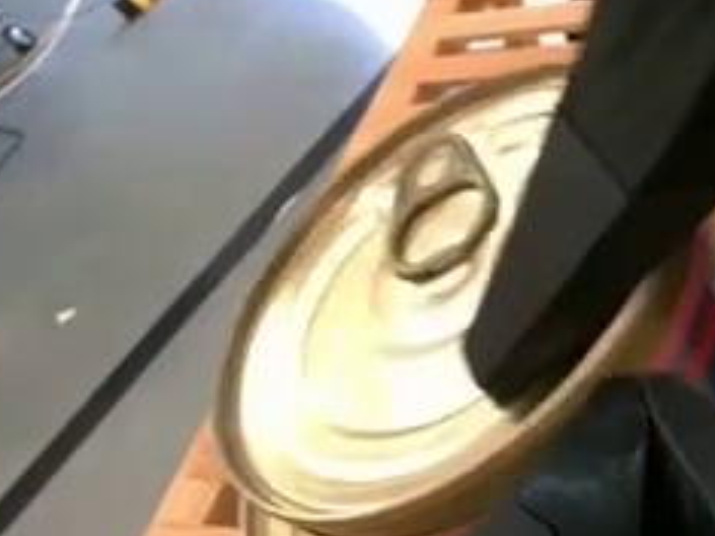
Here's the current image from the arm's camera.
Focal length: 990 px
Tell me: the gold-topped tin at pixel column 403, row 339 or point column 68, row 50, which is nearer the camera? Tell me briefly.
=> Closer: the gold-topped tin at pixel column 403, row 339
How far from the camera would you say point column 625, row 293 is? Tell me briefly.
=> That's 0.115m.
which of point column 117, row 433 and point column 4, row 31 does the camera see from farther away
Tell me briefly.
=> Point column 4, row 31, it's more distant.
Quick one: depth of point column 330, row 491? Tell me briefly.
=> The camera is 0.133m from point column 330, row 491.
What is the Euclidean distance between the gold-topped tin at pixel column 403, row 339 and point column 570, row 275? Tell me briefly.
=> 0.037m or so.
How far are point column 199, row 376 and point column 4, row 31 from each other? Tell me briefly.
=> About 1.644m.
What distance separates point column 570, row 275 from the camera? Tell me briefly.
=> The depth is 0.114m.
Need depth of point column 199, row 376 from the camera. Tell me briefly.
=> About 1.905m.
